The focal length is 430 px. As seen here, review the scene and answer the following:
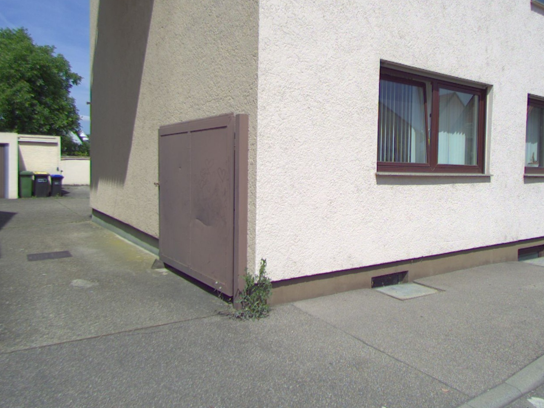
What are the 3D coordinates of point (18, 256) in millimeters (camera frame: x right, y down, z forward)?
(-3962, 784, 6928)

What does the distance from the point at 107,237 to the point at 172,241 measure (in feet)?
11.5

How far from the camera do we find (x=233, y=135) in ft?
14.4

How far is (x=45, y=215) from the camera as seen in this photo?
500 inches

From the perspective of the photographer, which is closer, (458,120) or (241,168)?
(241,168)

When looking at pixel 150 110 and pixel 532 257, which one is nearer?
pixel 150 110

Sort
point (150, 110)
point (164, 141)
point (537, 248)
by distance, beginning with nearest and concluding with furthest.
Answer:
point (164, 141), point (150, 110), point (537, 248)

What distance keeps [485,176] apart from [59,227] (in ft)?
29.8

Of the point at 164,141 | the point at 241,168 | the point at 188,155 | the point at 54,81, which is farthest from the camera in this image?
the point at 54,81

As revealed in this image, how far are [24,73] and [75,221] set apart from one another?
26.8m

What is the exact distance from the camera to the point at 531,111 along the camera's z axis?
7.69 metres

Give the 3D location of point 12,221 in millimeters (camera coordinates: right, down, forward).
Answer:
(-6677, 418, 11386)

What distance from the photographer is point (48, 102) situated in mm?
33896

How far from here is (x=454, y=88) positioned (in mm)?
5942

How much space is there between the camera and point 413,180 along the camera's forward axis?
5443 millimetres

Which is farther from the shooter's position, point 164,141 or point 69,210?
point 69,210

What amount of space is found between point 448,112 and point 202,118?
377 centimetres

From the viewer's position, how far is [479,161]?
21.2 ft

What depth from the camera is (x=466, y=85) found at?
6073 mm

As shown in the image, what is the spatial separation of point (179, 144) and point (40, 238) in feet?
15.7

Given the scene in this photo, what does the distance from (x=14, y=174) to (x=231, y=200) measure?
16635 millimetres

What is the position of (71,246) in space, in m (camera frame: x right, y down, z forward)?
(-3.56, 0.71, 7.83)

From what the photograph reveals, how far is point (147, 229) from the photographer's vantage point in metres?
7.27
